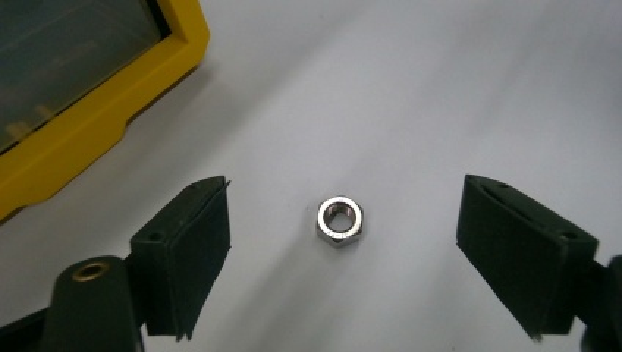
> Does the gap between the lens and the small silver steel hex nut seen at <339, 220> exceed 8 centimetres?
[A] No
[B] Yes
[B]
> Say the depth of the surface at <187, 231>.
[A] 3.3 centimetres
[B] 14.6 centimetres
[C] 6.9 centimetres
[C]
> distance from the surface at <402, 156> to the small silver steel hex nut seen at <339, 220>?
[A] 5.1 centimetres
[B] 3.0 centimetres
[A]
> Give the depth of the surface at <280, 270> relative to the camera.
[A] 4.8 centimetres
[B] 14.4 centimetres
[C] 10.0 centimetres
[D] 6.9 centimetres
[B]
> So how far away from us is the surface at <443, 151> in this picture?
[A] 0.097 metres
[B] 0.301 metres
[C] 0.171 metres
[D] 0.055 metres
[C]
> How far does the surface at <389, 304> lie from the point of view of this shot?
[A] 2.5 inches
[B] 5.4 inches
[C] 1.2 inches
[B]
